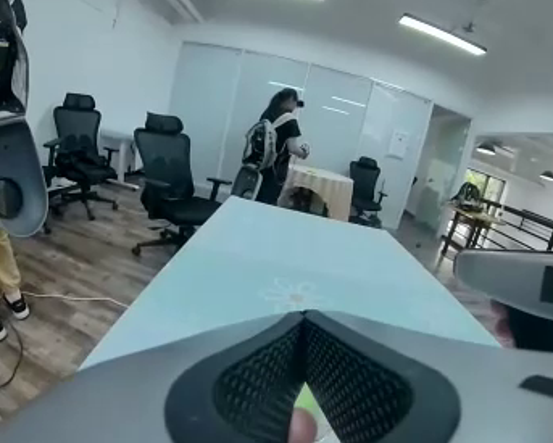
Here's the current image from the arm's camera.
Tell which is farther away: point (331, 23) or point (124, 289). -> point (331, 23)
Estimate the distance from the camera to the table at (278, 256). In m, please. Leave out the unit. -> 0.69
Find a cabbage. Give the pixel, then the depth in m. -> Not in frame.
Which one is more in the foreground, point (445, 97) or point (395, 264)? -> point (395, 264)
